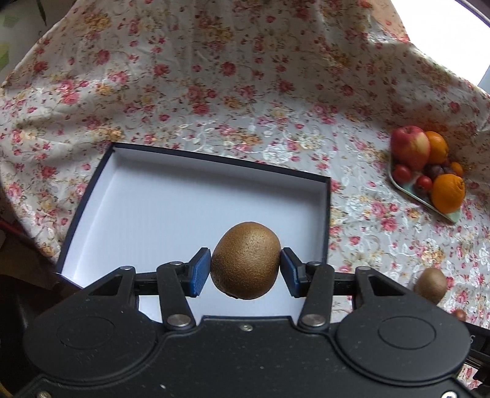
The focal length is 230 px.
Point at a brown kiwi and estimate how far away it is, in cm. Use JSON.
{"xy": [246, 259], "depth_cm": 12.8}
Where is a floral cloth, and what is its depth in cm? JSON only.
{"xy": [214, 76], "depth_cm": 35.4}
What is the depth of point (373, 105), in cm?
37.2
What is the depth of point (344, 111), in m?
0.396
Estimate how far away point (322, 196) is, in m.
0.285
